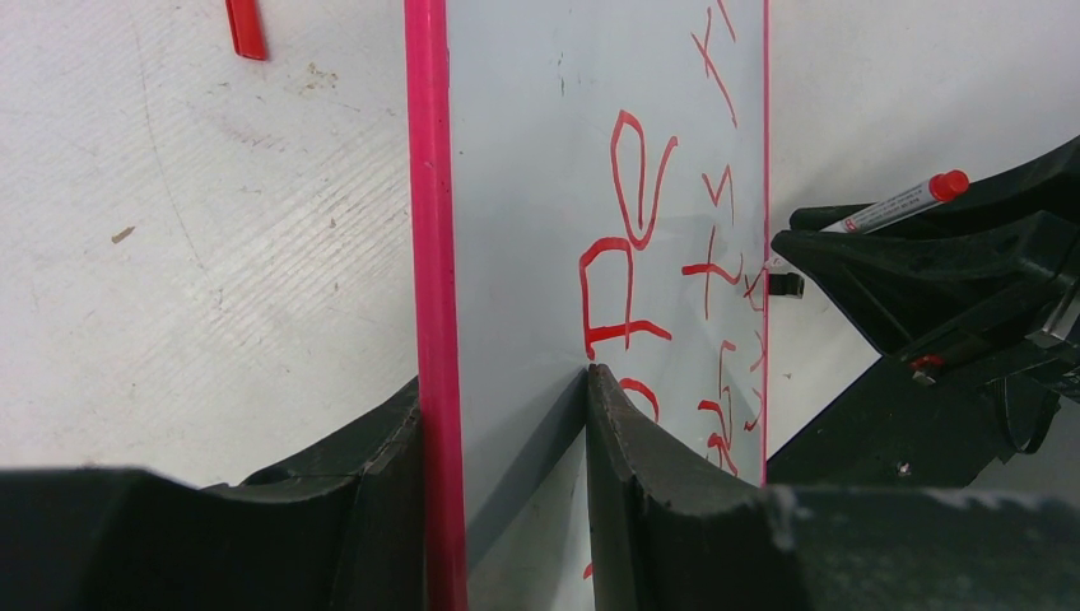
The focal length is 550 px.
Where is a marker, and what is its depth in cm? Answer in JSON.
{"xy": [931, 194], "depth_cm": 20.8}
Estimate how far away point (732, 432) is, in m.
0.28
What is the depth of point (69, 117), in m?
0.26
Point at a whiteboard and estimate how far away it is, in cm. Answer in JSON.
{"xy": [605, 229], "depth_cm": 15.2}
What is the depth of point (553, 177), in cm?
12.9
